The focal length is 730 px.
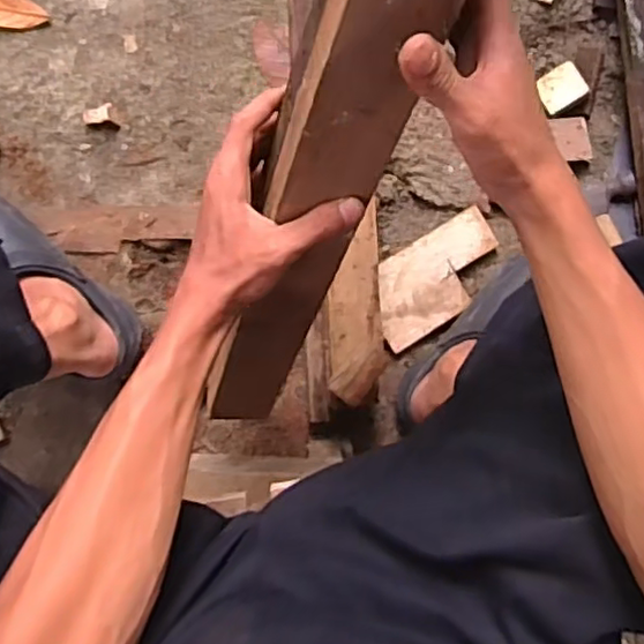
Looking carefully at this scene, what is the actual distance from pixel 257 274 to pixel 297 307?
10.2cm

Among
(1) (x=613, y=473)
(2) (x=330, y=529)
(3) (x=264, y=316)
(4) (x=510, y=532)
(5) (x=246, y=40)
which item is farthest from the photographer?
(5) (x=246, y=40)

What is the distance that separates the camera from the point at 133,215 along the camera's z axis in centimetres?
86.4

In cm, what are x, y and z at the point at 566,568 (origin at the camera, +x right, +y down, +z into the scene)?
(14.8, 14.6, 44.3)

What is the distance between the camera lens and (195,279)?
48.5cm

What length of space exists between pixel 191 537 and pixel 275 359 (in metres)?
0.15

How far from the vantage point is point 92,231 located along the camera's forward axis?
2.834 ft

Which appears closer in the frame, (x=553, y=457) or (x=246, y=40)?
(x=553, y=457)

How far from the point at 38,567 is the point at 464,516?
0.820ft

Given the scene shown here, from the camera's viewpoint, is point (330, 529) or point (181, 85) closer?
point (330, 529)

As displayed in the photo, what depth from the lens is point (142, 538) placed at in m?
0.46

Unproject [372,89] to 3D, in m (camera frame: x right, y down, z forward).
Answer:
(0.027, -0.126, 0.379)

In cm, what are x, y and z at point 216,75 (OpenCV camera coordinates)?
(-12.3, -29.5, 85.2)

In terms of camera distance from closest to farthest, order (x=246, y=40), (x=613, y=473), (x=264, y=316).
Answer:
(x=613, y=473) → (x=264, y=316) → (x=246, y=40)

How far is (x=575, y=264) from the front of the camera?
1.241 ft

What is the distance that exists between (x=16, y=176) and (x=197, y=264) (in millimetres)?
473

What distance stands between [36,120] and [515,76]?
0.67 meters

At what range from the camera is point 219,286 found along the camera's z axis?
1.572 feet

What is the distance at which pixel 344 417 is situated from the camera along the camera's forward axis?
908mm

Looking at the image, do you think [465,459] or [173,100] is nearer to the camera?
[465,459]

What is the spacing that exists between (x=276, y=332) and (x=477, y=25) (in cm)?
30.9

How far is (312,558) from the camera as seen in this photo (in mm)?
503

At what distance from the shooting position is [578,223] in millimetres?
371
